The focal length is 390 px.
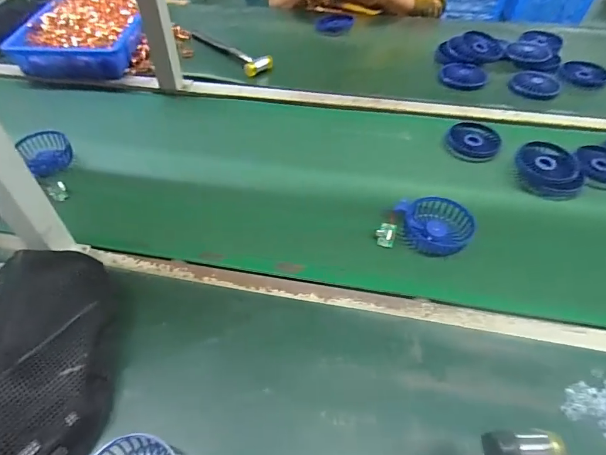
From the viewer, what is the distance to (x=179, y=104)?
2.631ft

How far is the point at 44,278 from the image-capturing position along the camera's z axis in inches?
15.19

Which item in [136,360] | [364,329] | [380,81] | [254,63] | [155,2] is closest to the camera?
[136,360]

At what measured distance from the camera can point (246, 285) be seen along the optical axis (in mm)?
490

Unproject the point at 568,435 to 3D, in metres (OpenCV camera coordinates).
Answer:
(0.260, 0.206, 0.394)

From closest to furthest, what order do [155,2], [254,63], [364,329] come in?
[364,329]
[155,2]
[254,63]

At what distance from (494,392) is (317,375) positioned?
0.18m

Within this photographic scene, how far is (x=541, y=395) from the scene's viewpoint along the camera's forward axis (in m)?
0.41

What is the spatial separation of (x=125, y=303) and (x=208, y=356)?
0.374 ft

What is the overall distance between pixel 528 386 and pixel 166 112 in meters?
0.75

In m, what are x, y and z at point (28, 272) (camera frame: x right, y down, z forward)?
(-0.284, 0.046, 0.380)

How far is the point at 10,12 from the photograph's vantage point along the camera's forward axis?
2.854ft

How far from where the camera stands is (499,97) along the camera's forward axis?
3.527ft

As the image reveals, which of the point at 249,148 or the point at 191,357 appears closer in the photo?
the point at 191,357

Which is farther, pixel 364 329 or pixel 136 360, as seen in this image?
pixel 364 329

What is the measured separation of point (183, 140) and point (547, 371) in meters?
0.73

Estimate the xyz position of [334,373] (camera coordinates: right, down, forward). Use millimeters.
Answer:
(34, 164, 431)

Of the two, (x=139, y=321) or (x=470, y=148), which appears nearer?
(x=139, y=321)

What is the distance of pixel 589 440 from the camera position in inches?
15.40

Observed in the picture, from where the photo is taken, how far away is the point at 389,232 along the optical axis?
534mm

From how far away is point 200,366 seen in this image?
0.43 m

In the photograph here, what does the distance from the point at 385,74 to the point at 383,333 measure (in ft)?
2.94

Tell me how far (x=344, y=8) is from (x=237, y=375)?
1002 millimetres
